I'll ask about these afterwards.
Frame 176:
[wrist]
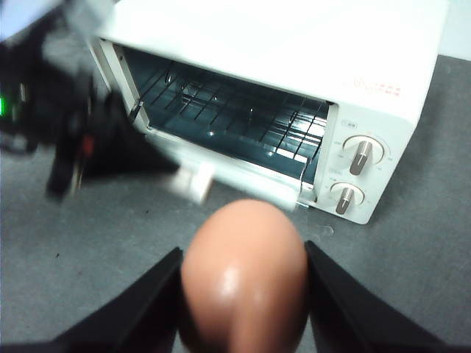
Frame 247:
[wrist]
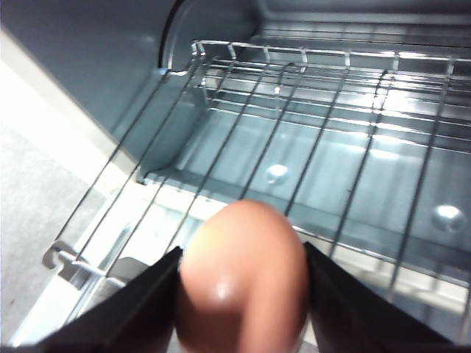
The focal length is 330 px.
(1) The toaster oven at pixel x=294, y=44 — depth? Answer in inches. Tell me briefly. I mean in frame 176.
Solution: Its depth is about 13.1 inches.
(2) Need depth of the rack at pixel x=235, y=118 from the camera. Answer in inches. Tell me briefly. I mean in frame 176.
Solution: About 20.6 inches.
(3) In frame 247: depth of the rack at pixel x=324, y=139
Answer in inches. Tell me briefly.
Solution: 8.8 inches, roughly.
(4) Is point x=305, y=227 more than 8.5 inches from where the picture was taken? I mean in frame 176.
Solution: Yes
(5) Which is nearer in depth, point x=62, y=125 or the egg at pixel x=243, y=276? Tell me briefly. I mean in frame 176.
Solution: Should be the egg at pixel x=243, y=276.
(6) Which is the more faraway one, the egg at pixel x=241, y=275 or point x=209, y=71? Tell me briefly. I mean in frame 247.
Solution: Point x=209, y=71 is farther.
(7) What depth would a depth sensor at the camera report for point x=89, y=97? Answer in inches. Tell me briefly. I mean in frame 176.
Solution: I'd say 10.9 inches.
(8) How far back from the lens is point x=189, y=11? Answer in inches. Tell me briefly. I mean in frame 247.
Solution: It's roughly 9.2 inches from the lens.
